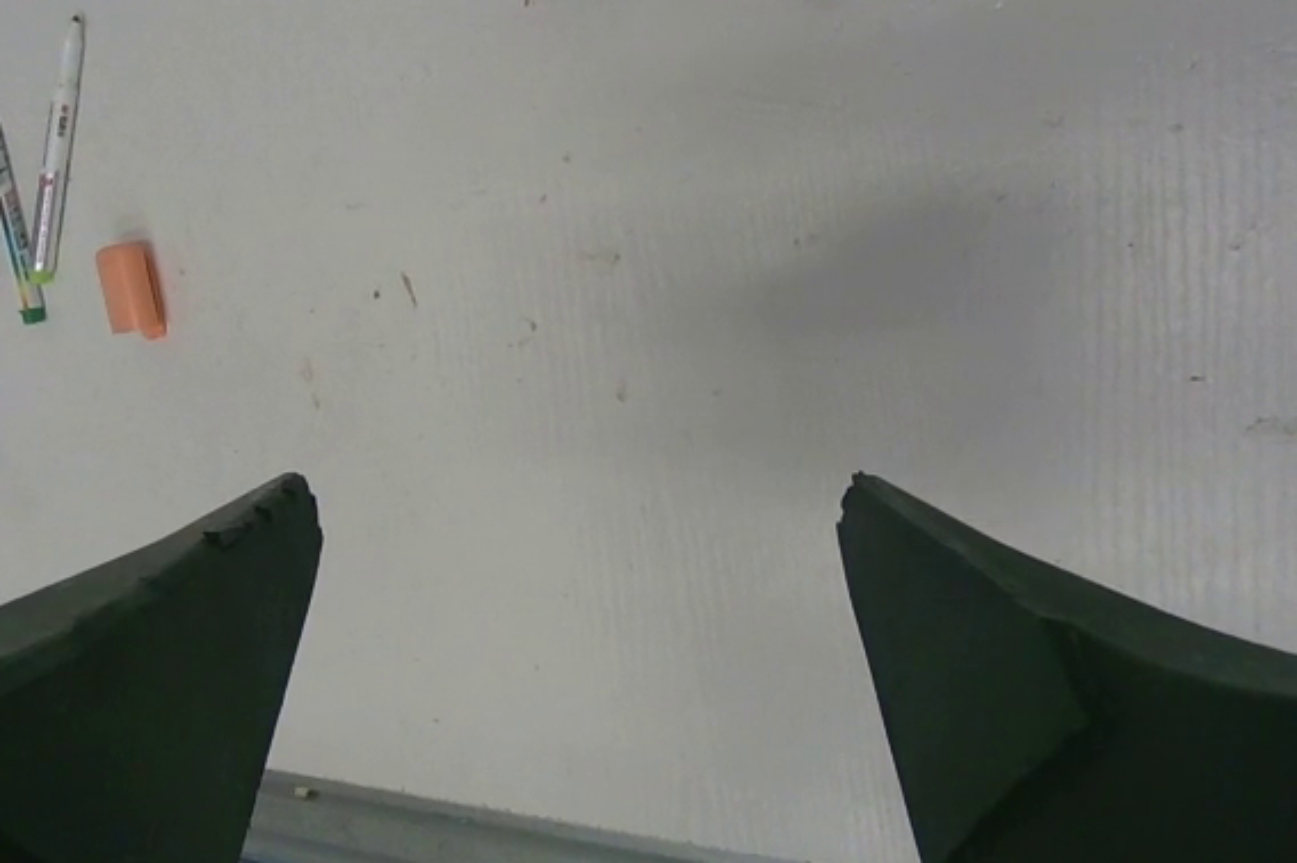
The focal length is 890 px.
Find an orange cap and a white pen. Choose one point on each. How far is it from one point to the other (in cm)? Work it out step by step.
Orange cap: at (124, 265), depth: about 39.9 cm
White pen: at (65, 99), depth: about 40.8 cm
Difference in the image plane: about 8.5 cm
Depth difference = 40.8 - 39.9 = 0.9 cm
Total distance = sqrt(difference in the image plane^2 + depth difference^2) = sqrt(8.5^2 + 0.9^2) = 8.5 cm
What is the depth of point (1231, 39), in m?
0.232
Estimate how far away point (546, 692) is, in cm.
36.9
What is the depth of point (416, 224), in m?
0.349
